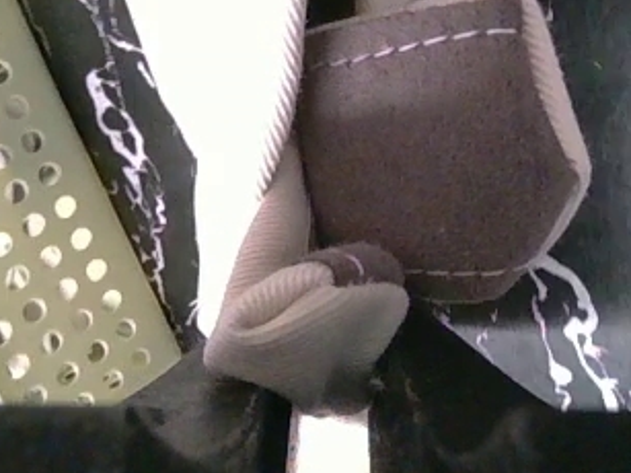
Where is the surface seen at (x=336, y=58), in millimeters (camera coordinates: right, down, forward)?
(3, -23, 104)

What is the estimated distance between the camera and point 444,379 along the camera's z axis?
8.7 centimetres

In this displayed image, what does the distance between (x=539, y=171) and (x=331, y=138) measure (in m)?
0.028

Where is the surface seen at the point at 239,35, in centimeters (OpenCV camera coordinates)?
(-1.1, -2.8, 11.1)

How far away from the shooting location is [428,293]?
0.361 ft

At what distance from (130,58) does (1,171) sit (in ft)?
0.226

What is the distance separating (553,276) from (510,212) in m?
0.132

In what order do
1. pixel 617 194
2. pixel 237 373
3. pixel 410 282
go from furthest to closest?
1. pixel 617 194
2. pixel 410 282
3. pixel 237 373

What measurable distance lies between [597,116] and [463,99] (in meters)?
0.108

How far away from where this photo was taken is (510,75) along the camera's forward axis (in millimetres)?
91

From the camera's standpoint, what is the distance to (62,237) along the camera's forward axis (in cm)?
33.5

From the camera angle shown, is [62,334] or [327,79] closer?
[327,79]

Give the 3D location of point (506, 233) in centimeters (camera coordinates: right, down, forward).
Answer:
(2.4, 0.0, 10.0)

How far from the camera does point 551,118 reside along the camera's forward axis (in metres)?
0.092

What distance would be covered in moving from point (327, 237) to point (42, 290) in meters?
0.241

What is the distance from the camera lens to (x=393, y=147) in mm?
103

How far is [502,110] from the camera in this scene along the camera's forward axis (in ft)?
0.307

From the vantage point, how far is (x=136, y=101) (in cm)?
30.9

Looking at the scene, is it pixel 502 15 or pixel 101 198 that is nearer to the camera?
pixel 502 15

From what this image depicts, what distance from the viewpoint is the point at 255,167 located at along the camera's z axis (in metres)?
0.108

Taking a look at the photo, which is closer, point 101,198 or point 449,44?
point 449,44

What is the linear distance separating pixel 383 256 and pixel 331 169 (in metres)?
0.014

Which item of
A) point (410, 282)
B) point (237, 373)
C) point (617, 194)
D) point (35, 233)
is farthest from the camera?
point (35, 233)
